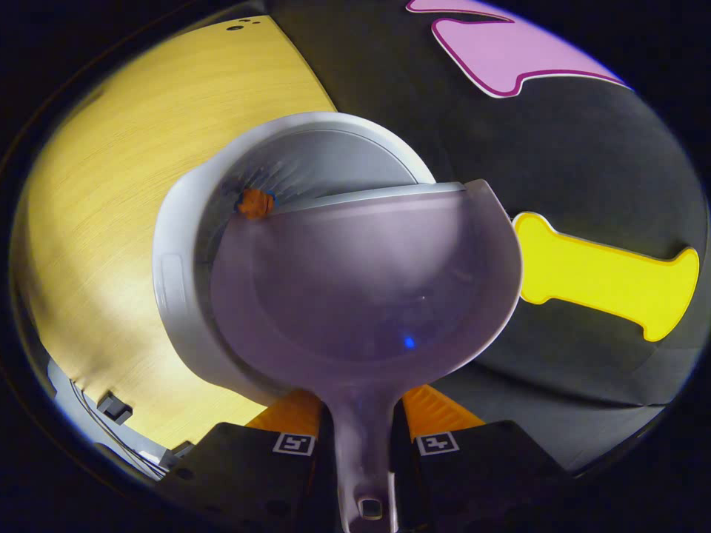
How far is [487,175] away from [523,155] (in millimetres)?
66

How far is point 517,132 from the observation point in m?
0.183

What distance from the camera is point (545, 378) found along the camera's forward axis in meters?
0.309

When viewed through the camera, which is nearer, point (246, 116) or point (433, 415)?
point (433, 415)

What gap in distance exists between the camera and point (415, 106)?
0.860 feet

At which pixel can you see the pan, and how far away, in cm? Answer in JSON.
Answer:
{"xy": [362, 289], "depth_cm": 16.7}

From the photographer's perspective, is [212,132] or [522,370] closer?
[212,132]

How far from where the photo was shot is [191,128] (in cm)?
19.5

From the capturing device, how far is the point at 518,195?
237 mm

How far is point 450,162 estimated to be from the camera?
0.291 meters

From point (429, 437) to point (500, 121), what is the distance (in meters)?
0.329

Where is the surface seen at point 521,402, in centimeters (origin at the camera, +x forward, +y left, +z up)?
(32.4, -34.6, -32.1)

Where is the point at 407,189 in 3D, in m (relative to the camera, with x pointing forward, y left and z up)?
(0.162, -0.038, 0.064)

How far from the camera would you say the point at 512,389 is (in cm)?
34.8

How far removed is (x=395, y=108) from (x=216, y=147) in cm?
26.6

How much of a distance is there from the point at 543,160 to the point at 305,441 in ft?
1.102

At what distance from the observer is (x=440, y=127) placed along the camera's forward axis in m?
0.261

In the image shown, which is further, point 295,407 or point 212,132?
point 212,132

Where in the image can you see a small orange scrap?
(255, 203)
